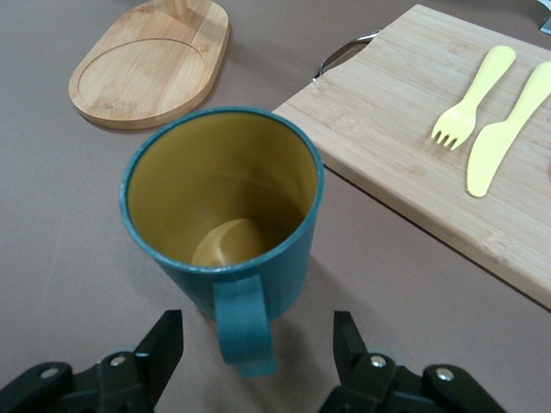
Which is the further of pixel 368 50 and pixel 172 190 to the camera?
pixel 368 50

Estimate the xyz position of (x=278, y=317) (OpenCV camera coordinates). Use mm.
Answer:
(0, 64, 198)

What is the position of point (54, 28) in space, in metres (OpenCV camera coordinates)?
(-0.262, -0.213, 0.388)

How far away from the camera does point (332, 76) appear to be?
11.68 inches

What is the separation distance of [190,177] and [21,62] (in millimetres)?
319

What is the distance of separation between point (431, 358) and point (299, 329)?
74mm

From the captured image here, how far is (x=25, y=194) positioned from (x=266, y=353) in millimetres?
243

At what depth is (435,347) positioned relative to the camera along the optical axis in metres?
0.186

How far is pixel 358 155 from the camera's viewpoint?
24.5 centimetres

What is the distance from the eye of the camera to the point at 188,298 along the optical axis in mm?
206

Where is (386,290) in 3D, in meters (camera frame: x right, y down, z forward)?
(0.066, 0.049, 0.204)

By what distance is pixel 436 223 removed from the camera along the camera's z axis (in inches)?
8.52

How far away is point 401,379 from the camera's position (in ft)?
0.353

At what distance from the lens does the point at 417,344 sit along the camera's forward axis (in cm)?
18.7

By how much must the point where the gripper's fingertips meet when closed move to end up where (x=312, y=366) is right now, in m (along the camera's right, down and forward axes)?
(0.029, 0.024, 0.019)

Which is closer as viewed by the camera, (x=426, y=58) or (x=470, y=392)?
(x=470, y=392)

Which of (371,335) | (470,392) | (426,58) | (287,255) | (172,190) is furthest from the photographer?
(426,58)

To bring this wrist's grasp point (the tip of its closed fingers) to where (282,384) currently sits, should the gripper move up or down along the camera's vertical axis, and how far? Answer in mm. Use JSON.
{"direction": "down", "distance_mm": 31}

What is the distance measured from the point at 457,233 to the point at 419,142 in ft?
0.255

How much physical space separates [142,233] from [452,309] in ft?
0.582

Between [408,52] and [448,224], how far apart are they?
0.189 meters

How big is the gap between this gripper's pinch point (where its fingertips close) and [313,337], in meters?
0.042

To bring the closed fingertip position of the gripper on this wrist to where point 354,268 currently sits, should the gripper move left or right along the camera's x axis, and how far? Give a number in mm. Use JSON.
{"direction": "right", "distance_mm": 59}

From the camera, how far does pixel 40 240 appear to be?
0.232 metres

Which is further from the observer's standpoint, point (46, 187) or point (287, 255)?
point (46, 187)

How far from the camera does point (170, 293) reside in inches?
8.20

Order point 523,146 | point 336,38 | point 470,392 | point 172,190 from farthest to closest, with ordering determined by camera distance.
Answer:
1. point 336,38
2. point 523,146
3. point 172,190
4. point 470,392
